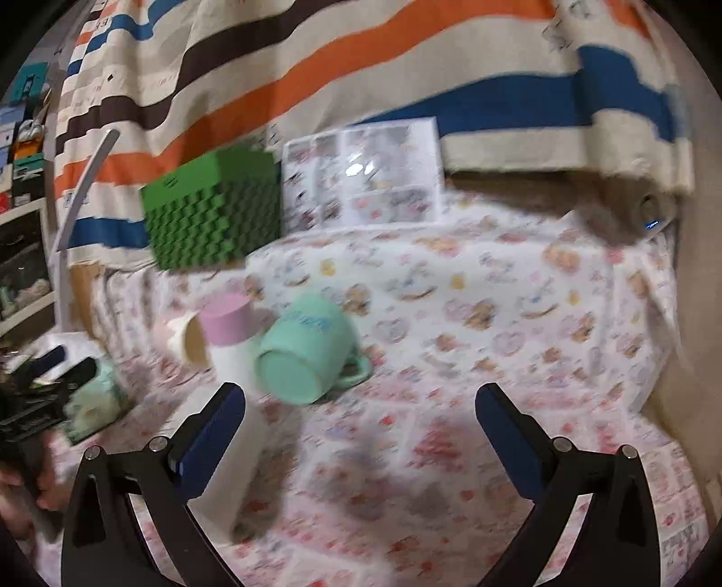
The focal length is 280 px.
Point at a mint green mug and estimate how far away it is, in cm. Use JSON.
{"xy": [304, 353], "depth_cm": 23.9}
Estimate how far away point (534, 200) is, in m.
0.307
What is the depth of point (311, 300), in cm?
29.6
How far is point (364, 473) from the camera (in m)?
0.191
